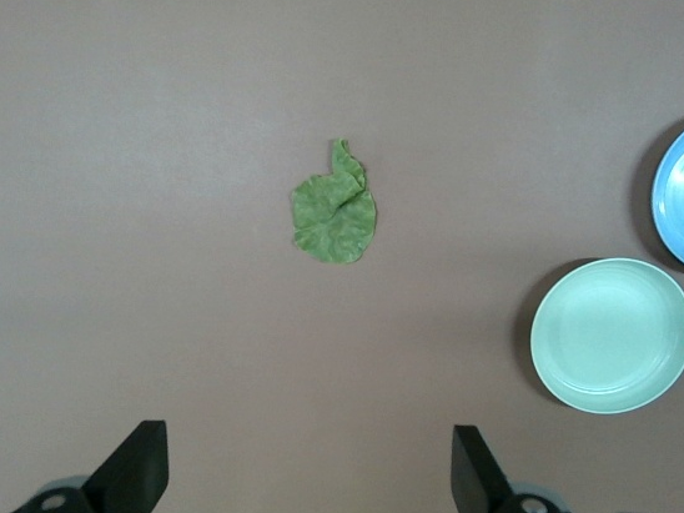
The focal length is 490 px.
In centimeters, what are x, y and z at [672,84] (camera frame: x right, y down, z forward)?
(39.1, -20.4, 57.3)

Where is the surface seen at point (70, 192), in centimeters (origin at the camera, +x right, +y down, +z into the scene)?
(-34.4, -8.1, 60.9)

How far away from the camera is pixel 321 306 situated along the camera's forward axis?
0.619 metres

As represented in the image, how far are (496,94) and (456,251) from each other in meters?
0.194

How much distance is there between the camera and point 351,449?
643 mm

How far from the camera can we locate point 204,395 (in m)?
0.639

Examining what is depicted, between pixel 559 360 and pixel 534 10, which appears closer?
pixel 534 10

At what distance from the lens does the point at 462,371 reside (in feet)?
2.051

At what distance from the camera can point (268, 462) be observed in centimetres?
64.9

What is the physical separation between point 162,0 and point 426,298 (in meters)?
0.482

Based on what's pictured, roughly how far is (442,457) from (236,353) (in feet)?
1.010

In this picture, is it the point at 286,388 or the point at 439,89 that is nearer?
the point at 439,89

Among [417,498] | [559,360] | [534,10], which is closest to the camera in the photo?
[534,10]

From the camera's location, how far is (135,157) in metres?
0.602

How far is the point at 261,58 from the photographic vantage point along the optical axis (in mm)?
582

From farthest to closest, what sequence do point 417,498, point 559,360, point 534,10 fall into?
point 417,498 > point 559,360 > point 534,10

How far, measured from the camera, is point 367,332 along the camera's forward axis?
0.622 metres

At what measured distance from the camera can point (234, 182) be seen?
60.2cm

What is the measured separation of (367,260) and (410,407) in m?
0.204

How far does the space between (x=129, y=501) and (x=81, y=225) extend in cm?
57.4

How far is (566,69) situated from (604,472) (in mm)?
522

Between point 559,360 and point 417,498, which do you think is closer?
point 559,360

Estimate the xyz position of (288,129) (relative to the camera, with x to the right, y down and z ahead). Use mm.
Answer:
(-65, -155, 592)
